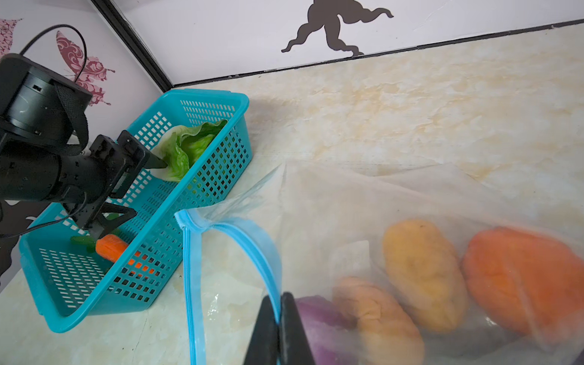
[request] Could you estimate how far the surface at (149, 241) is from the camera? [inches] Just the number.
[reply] 11.9
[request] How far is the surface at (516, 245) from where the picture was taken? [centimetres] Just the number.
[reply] 20.8
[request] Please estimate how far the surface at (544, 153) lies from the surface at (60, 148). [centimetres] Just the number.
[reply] 51.6
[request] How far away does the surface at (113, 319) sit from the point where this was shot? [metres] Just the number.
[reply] 0.363
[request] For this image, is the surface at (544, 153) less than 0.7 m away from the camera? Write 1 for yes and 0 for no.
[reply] 1
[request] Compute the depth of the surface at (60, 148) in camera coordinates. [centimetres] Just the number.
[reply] 23.8
